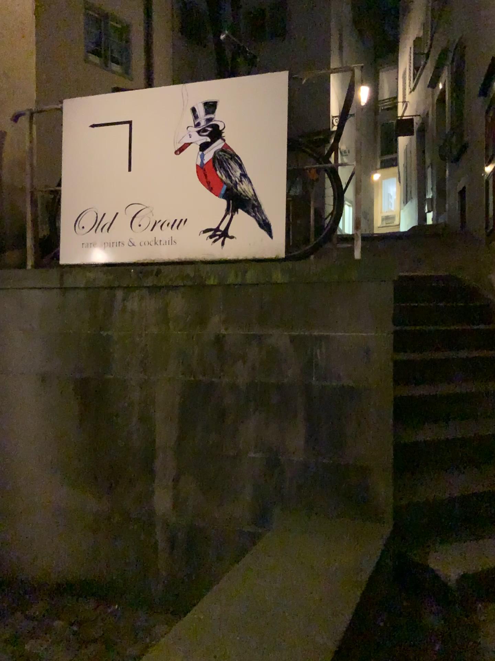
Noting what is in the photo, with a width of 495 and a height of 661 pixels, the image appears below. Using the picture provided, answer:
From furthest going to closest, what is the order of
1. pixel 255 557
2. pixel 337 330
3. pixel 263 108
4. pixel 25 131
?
pixel 25 131 > pixel 263 108 > pixel 337 330 > pixel 255 557

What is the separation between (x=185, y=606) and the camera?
8.90 feet

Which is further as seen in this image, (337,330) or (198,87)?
(198,87)

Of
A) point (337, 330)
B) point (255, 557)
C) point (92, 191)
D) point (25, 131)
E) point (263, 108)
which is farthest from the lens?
point (25, 131)

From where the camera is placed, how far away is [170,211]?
280 centimetres

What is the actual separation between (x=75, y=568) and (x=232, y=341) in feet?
4.96

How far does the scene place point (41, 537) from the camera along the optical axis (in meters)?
2.99

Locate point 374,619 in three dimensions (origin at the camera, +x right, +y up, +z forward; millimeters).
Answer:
(498, -1157, 2143)

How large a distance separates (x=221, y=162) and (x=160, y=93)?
1.74 ft

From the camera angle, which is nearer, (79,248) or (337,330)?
(337,330)

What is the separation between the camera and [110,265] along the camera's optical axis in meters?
2.85

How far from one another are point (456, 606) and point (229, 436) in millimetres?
1198

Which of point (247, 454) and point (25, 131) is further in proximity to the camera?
point (25, 131)

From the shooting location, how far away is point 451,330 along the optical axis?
4.33 m

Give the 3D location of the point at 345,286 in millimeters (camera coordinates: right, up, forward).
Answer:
(450, 166, 2490)

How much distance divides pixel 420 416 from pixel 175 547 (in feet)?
5.35

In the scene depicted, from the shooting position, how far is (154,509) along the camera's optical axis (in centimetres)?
278

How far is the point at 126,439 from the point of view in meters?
2.83

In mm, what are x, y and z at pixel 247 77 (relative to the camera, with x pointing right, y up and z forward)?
(5, 1228, 2744)

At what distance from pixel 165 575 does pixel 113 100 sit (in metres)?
2.49

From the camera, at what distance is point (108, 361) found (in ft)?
9.34

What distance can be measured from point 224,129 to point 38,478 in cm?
209

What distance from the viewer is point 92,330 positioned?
287cm
